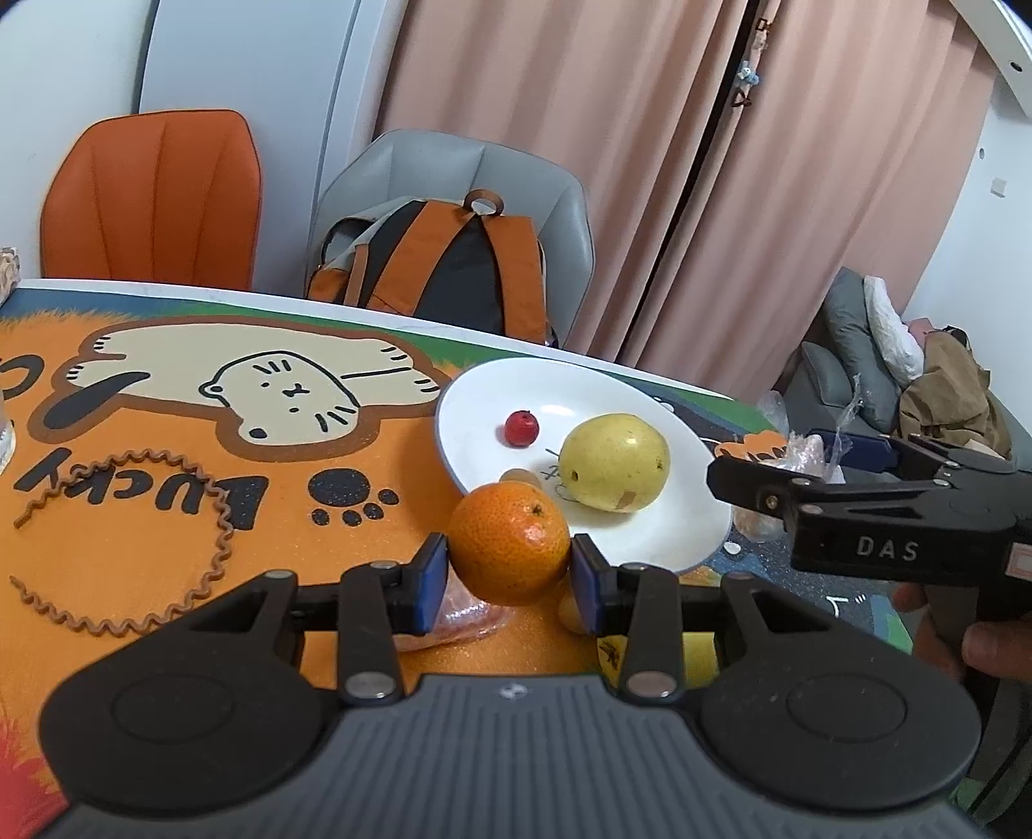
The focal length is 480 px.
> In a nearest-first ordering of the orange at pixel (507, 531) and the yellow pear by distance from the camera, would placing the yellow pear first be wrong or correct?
Wrong
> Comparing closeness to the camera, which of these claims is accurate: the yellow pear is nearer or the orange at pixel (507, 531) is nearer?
The orange is nearer
